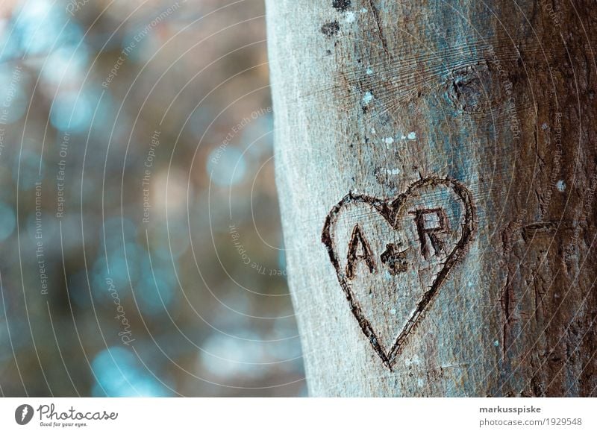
Question: Quick one: depth of the carved letter a?
A) 628 mm
B) 1361 mm
Answer: A

Question: distance from camera to the carved heart?
A) 340 mm
B) 613 mm
Answer: B

Question: Q: distance between the carved letter a near (356, 254) and the carved heart near (398, 255)?
A) 10 mm
B) 66 mm
C) 35 mm
D) 18 mm
Answer: C

Question: How far is point (351, 318) from where the picture was taken?
A) 630 mm
B) 337 mm
Answer: A

